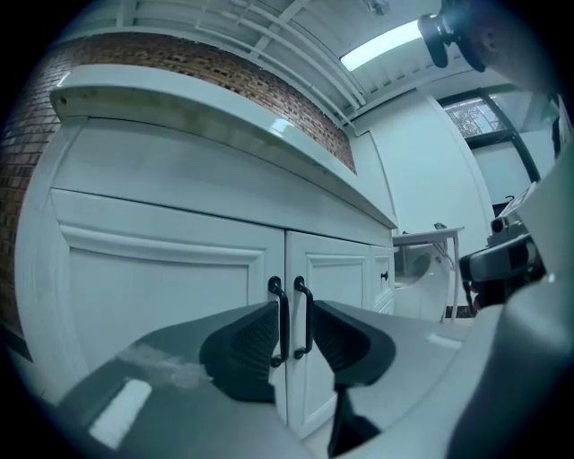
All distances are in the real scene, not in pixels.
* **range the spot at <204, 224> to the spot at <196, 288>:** 64 millimeters.
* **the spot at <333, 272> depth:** 227 millimeters.
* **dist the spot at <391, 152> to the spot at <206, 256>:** 2233 millimeters.
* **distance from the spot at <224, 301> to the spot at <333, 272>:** 178 millimeters.
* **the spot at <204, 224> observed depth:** 113 millimeters.
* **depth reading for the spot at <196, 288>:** 113 millimeters.
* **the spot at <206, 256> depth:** 112 millimeters.
